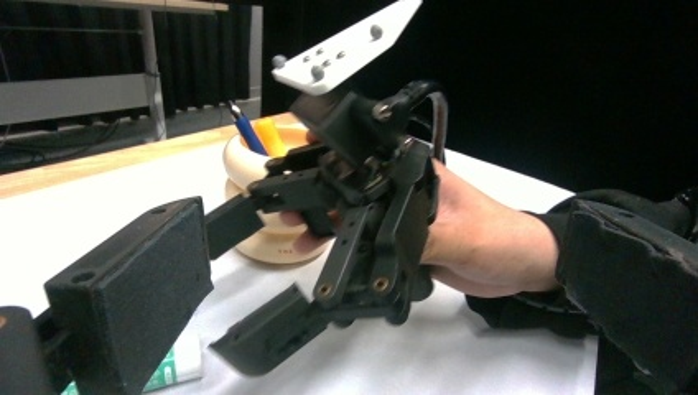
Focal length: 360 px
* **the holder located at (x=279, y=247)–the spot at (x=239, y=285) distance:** 4 centimetres.
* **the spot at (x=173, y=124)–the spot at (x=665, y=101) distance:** 230 centimetres.
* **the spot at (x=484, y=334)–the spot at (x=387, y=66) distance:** 110 centimetres.
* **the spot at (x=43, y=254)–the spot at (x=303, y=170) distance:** 24 centimetres.
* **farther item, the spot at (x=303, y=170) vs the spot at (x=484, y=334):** The spot at (x=484, y=334).
